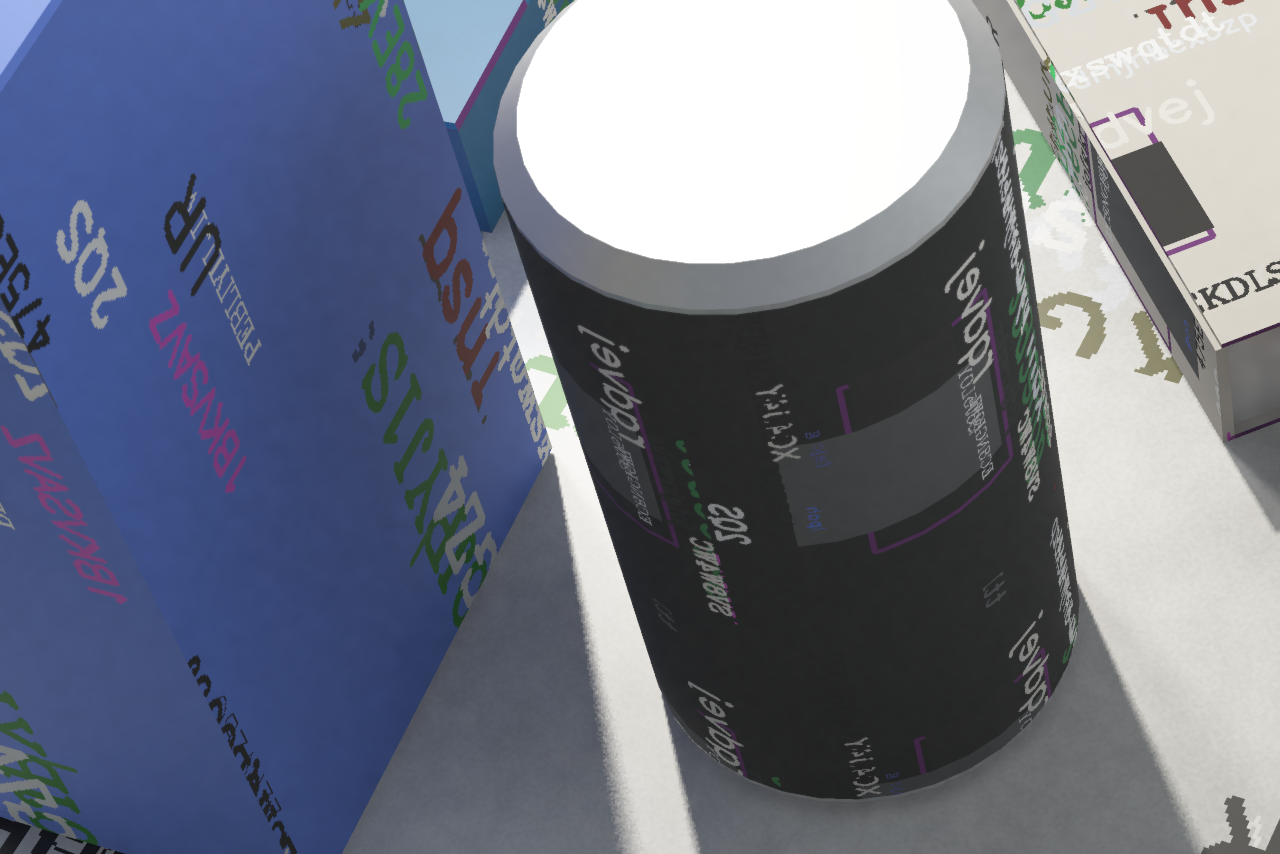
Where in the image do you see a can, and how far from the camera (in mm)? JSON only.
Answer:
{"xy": [803, 372], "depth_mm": 422}

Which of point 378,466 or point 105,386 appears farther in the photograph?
point 378,466

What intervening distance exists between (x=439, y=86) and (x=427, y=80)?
86mm

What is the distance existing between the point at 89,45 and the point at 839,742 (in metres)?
0.155

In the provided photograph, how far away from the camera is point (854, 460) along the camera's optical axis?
437 mm

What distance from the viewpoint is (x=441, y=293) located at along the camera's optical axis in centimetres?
50.6

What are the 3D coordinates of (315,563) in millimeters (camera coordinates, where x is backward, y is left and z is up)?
(-487, 47, -20)

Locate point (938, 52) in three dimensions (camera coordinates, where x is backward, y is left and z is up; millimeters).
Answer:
(-426, -38, 47)

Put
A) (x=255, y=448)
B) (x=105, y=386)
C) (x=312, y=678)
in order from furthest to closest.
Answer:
(x=312, y=678) → (x=255, y=448) → (x=105, y=386)

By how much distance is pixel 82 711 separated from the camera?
0.485m

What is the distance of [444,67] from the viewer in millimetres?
576

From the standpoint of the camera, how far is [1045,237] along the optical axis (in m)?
0.565

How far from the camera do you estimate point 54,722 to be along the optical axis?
492 millimetres

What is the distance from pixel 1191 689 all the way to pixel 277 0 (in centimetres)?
17.2

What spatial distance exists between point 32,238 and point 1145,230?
19.9 centimetres

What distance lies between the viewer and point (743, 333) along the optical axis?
0.415 meters

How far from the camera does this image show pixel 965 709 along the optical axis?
19.19 inches

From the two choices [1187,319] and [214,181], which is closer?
[214,181]
